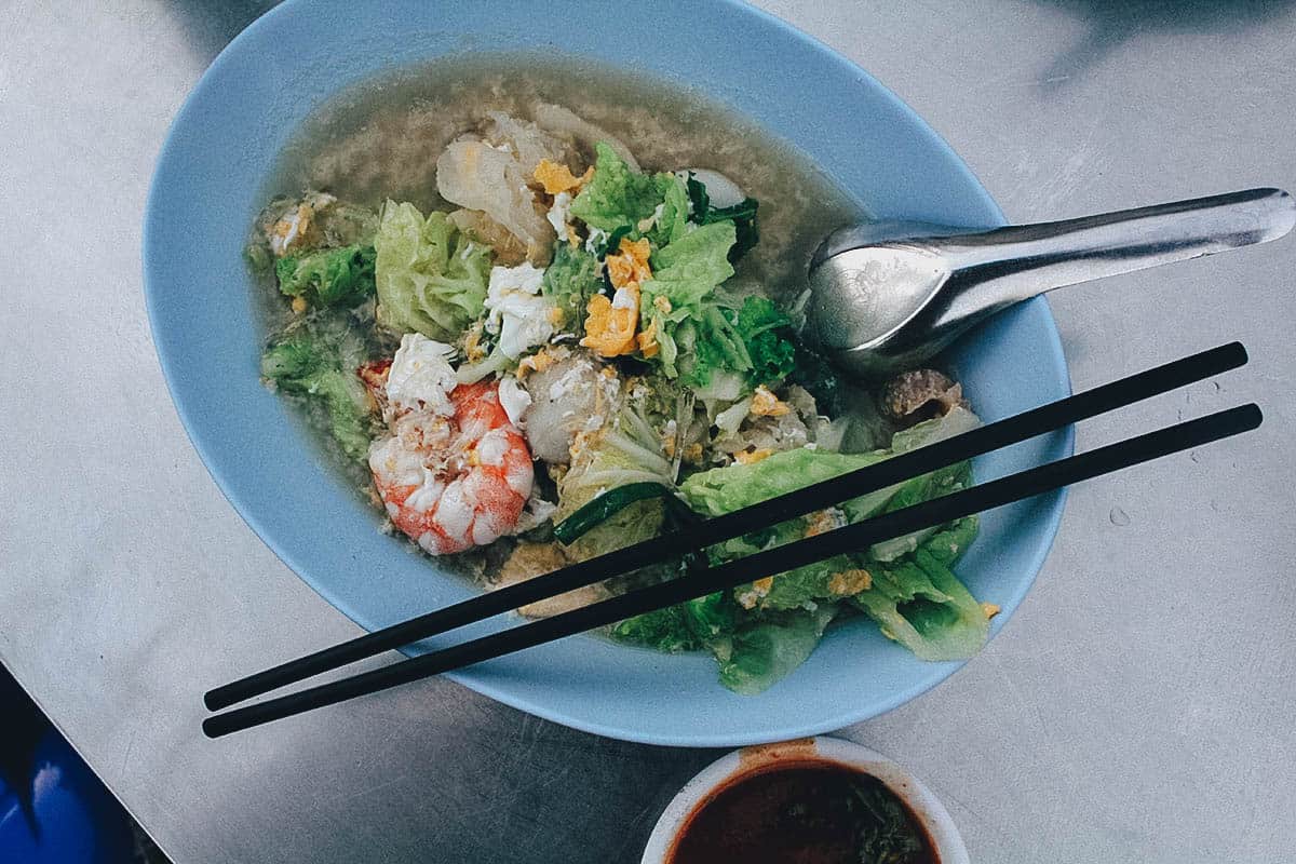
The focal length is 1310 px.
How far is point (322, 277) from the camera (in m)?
0.324
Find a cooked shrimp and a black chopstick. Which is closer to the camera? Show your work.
Cooked shrimp: pixel (454, 472), depth ≈ 31.7 cm
Black chopstick: pixel (754, 566), depth ≈ 27.7 cm
Depths: 27.7 < 31.7
Answer: black chopstick
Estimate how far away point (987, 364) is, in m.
0.318
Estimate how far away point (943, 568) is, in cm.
30.4
